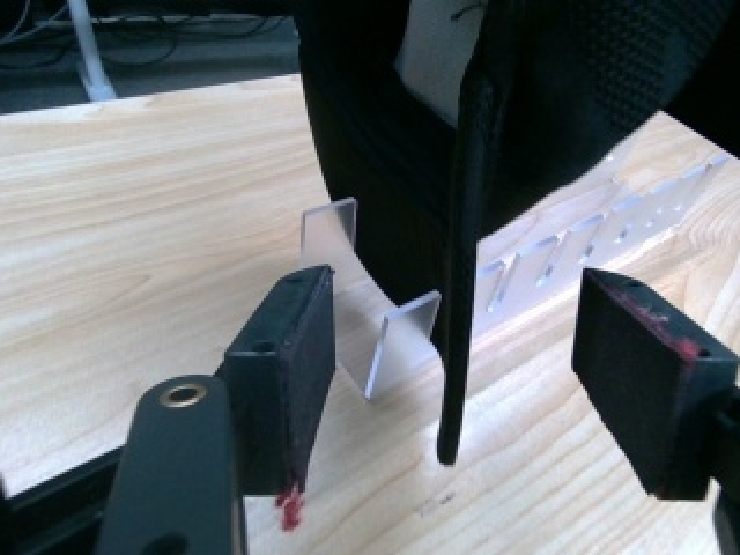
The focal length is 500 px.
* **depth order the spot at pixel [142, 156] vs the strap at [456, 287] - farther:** the spot at pixel [142, 156]
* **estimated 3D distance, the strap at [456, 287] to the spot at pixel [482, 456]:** 0.145 metres
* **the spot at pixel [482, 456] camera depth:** 0.231 metres
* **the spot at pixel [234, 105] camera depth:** 0.399 metres
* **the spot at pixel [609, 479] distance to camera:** 0.230 metres
